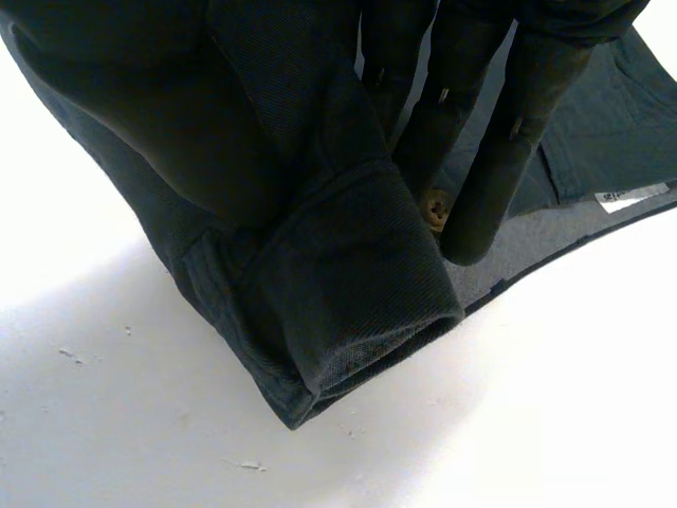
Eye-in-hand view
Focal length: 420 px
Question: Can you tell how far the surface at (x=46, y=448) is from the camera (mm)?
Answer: I'd say 150 mm.

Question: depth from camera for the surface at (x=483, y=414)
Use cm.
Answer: Roughly 18.6 cm.

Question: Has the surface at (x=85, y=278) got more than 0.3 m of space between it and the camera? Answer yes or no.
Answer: no

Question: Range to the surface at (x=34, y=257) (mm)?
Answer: About 162 mm.

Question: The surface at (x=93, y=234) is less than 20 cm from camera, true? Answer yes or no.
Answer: yes

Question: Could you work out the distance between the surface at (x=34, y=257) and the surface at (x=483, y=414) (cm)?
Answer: I'd say 19.9 cm.

